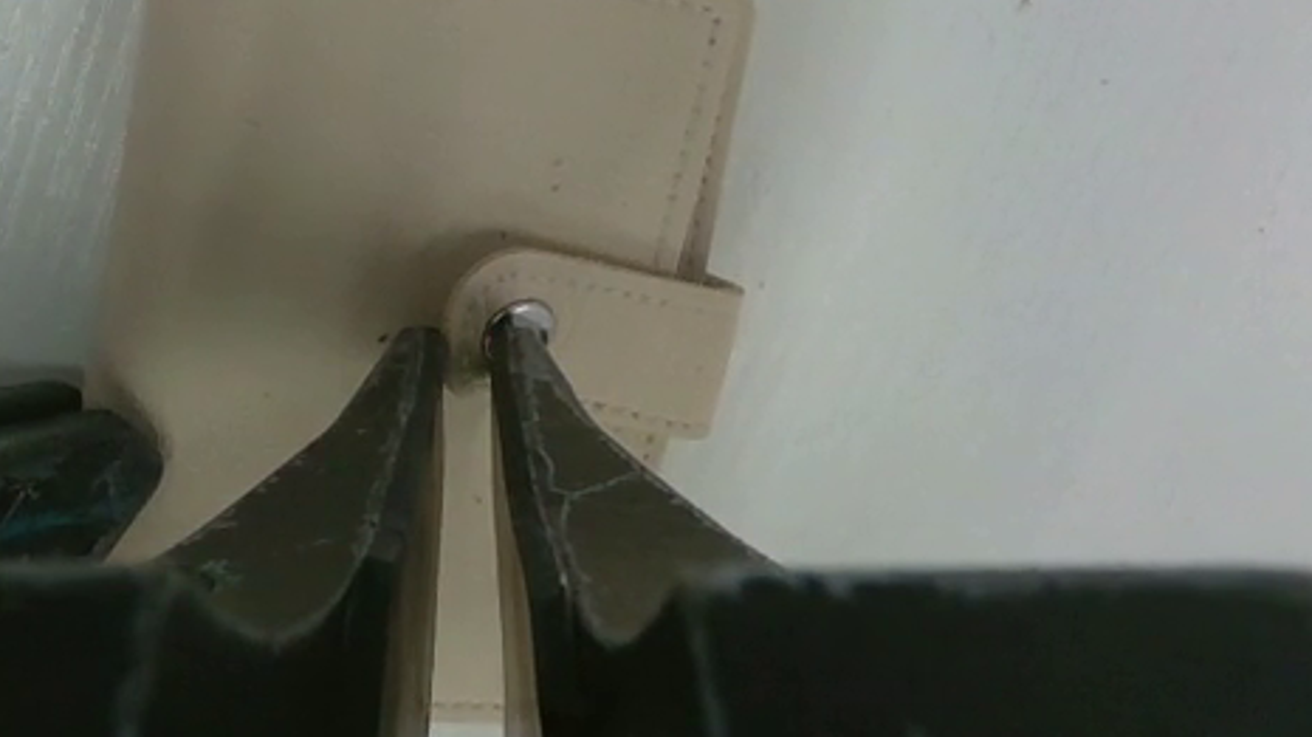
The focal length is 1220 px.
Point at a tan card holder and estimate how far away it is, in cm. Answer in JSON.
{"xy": [427, 128], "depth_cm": 15.0}
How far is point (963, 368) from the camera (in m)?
0.197
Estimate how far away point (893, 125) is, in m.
0.183
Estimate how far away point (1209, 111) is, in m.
0.199
